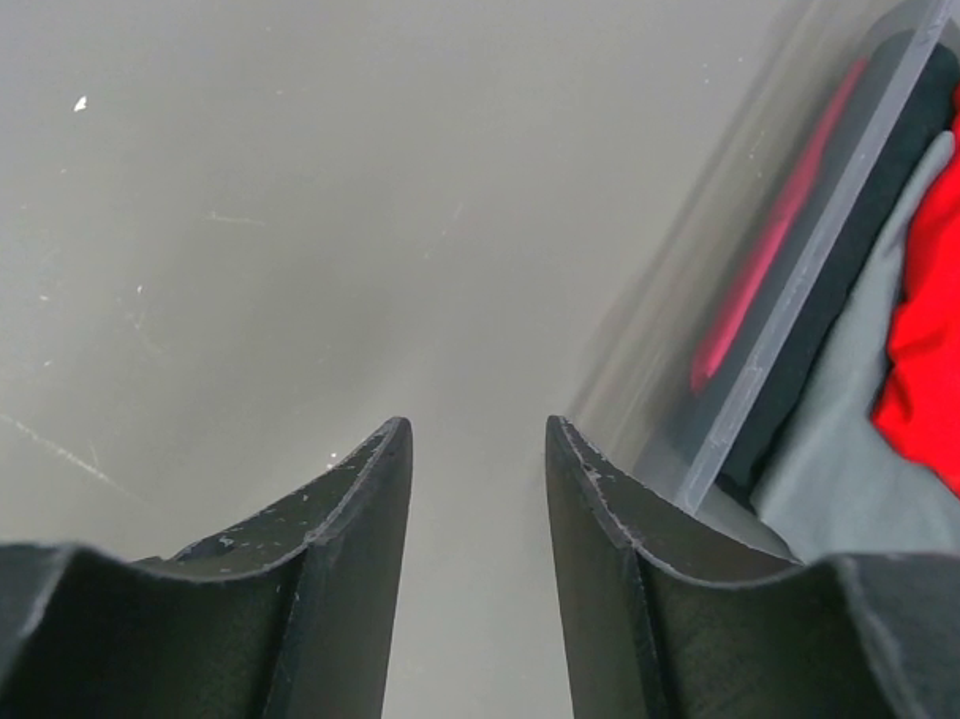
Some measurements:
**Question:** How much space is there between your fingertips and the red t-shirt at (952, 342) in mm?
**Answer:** 282

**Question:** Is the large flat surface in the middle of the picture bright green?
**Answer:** No, it's grey.

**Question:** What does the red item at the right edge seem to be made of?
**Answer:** It seems to be made of soft cloth.

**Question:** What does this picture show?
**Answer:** Two dark gripper fingers are over a scuffed grey surface, with a clear-walled container of red, grey and black fabric items on the right.

